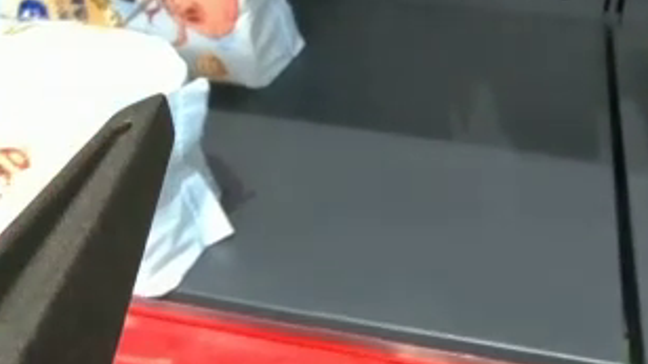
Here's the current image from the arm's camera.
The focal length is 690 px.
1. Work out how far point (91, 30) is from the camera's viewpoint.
Point (91, 30) sits about 0.299 m away.
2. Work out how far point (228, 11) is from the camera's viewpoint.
Point (228, 11) sits about 0.408 m away.
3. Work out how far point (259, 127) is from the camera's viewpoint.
Point (259, 127) sits about 0.421 m away.
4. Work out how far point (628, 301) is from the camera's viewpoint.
Point (628, 301) sits about 0.319 m away.
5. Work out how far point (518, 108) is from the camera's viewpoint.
Point (518, 108) sits about 0.416 m away.
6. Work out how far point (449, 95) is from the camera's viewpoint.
Point (449, 95) sits about 0.430 m away.
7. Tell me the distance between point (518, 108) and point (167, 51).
Looks like 0.223 m.
